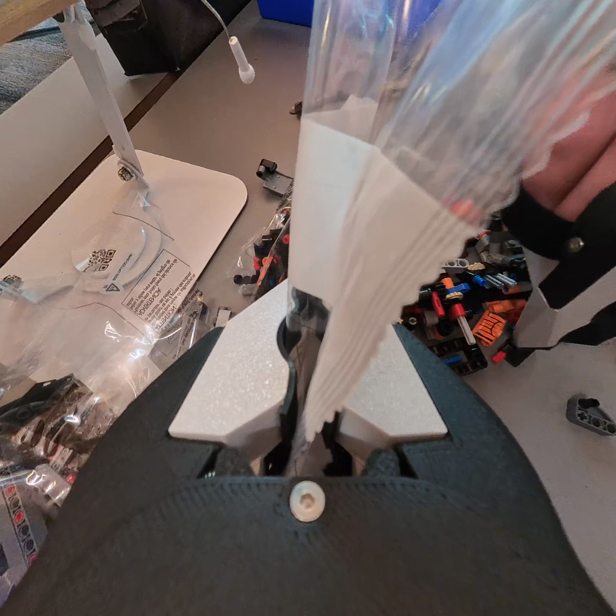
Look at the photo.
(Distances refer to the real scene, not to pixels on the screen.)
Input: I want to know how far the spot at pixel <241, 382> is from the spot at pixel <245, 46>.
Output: About 0.480 m apart.
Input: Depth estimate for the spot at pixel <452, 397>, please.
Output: 0.072 m or so.
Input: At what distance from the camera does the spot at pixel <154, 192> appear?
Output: 0.278 m or so.
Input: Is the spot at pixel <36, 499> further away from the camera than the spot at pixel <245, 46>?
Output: no
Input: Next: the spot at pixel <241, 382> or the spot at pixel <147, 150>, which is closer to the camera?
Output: It looks like the spot at pixel <241, 382> is nearer.
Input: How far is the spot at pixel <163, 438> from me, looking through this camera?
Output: Roughly 0.064 m.
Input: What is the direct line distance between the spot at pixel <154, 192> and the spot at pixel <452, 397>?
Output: The distance is about 0.308 m.
